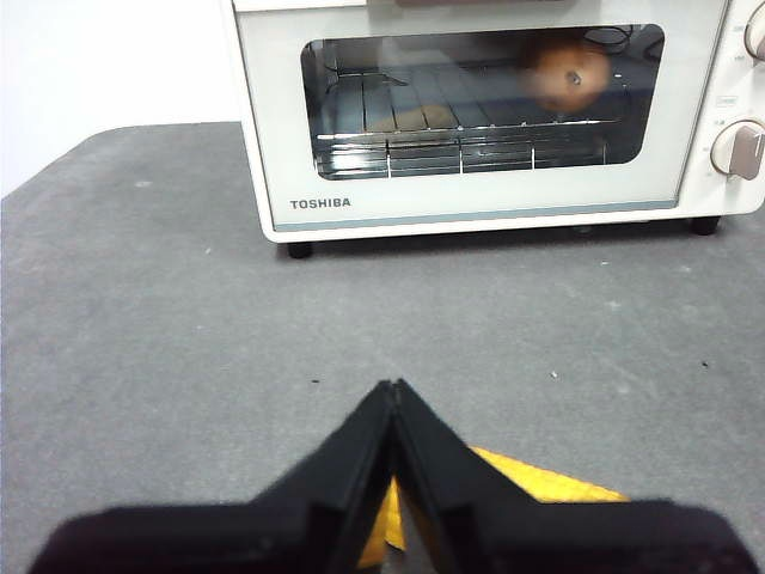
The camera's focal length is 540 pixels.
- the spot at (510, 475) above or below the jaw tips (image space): below
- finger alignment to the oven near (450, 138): right by 0.038 metres, up by 0.038 metres
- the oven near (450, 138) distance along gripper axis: 0.269 metres
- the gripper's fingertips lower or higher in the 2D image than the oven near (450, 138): lower
